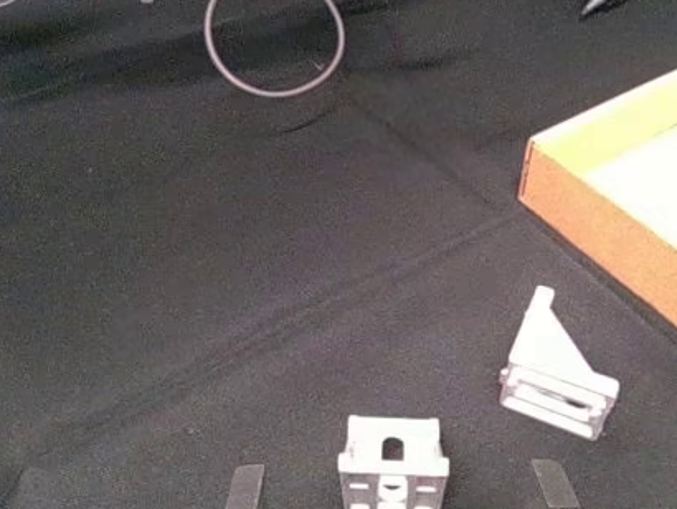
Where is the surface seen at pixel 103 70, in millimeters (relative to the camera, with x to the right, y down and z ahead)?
(-162, -127, 448)

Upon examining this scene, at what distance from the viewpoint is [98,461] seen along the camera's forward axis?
255 millimetres

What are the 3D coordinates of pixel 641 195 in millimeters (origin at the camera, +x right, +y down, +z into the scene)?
(164, -32, 348)

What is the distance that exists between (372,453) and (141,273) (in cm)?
15.0

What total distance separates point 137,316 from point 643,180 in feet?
0.91

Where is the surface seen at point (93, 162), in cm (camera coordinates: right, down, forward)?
(-14.3, -5.3, 38.0)

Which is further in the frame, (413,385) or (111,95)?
(111,95)

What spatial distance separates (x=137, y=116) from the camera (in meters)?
0.41

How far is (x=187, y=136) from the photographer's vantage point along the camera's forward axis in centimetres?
39.6

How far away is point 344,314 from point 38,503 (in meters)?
0.14

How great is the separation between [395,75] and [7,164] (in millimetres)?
248

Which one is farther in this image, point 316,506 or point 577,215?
point 577,215

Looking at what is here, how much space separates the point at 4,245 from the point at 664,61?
1.412 feet

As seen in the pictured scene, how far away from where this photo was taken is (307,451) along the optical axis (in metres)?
0.26

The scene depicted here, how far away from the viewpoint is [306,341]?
291 millimetres

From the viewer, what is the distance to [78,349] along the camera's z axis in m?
0.29

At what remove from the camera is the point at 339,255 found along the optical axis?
32.6cm

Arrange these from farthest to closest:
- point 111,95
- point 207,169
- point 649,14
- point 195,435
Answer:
point 649,14, point 111,95, point 207,169, point 195,435

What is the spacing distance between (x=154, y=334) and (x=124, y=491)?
0.07 metres

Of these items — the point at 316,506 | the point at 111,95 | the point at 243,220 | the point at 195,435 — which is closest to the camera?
the point at 316,506

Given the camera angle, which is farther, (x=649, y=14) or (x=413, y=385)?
(x=649, y=14)

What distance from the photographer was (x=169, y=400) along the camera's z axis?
0.896 ft

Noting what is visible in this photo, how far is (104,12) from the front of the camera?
0.50m
